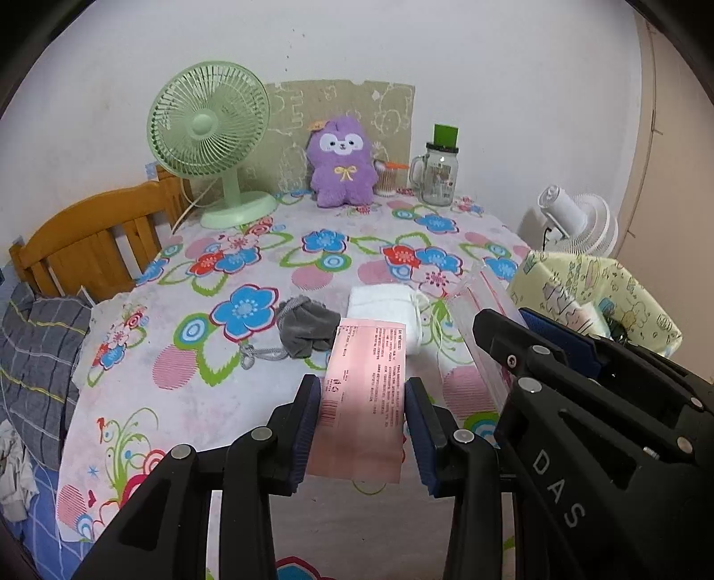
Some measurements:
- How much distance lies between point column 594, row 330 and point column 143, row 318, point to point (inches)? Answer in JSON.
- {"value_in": 18.7}
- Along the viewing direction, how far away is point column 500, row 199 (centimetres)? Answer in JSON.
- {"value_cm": 72.9}
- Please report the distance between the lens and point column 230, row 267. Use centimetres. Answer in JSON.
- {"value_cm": 36.5}
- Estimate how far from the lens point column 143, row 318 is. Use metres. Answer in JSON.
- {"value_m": 0.278}
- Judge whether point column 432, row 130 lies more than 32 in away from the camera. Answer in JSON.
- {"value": false}
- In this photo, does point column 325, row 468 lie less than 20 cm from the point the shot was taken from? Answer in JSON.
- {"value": true}
